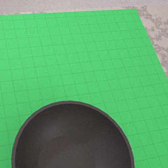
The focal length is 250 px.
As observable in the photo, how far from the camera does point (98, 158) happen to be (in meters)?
0.242

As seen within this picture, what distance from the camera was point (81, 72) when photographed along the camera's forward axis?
0.950 ft

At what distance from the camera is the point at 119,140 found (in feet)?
0.768

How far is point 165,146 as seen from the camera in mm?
277

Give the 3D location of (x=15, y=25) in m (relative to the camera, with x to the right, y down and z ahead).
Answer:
(-0.082, -0.070, 0.293)

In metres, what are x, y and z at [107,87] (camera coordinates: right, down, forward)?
(0.027, 0.004, 0.291)

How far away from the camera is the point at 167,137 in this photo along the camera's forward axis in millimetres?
283

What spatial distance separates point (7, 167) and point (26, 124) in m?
0.048

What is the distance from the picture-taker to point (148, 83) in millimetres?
310

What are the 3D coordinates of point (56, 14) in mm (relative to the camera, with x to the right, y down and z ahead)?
(-36, -88, 319)

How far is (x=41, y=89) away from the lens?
0.265 m

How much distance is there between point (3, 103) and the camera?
0.804ft

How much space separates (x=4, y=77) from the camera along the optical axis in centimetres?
25.8
